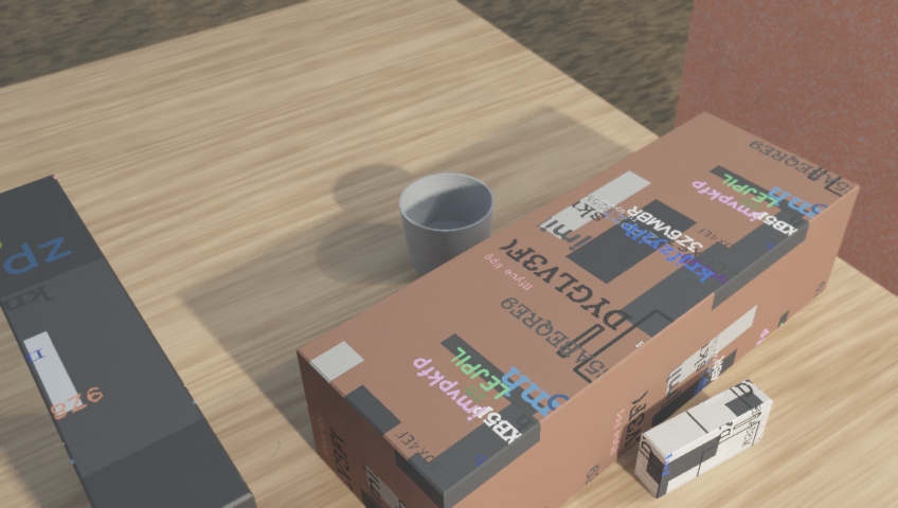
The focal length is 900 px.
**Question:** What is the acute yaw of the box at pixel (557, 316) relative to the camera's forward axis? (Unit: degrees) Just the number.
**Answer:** 51

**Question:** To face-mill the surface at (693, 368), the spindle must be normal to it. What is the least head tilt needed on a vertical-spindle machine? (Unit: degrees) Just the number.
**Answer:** 90

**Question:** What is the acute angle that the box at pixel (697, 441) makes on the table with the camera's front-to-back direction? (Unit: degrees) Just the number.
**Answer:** 62

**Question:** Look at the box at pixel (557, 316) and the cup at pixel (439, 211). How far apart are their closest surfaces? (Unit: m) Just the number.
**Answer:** 0.037

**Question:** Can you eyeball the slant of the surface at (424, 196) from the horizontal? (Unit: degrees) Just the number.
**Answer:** 85

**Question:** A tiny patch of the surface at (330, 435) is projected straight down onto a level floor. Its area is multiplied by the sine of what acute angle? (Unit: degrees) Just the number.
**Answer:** 0

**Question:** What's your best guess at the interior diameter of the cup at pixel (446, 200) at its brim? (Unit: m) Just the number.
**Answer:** 0.046

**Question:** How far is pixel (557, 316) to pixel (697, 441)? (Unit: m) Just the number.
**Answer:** 0.073

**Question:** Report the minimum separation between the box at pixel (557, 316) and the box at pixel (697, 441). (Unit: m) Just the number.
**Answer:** 0.009

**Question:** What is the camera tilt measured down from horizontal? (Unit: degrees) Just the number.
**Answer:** 41

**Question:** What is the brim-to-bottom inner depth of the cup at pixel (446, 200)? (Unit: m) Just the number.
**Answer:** 0.029

